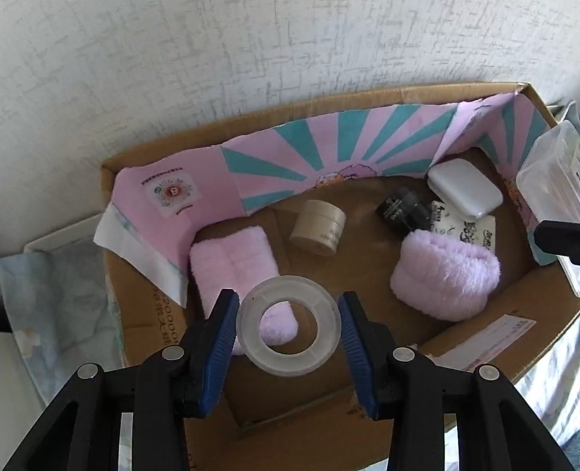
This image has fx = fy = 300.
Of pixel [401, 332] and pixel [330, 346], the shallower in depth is pixel [330, 346].
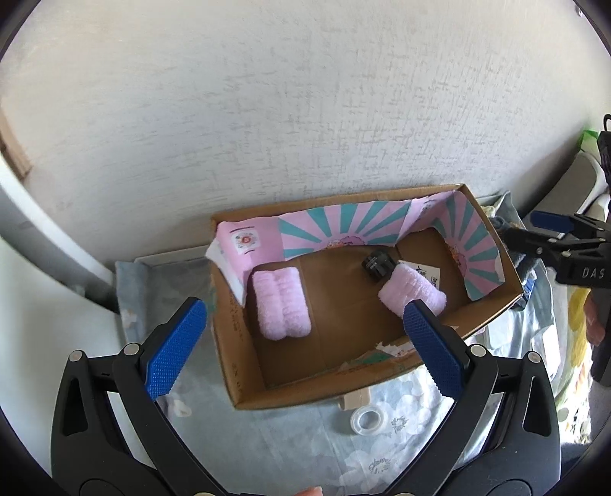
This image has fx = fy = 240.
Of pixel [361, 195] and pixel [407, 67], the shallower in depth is pixel [407, 67].
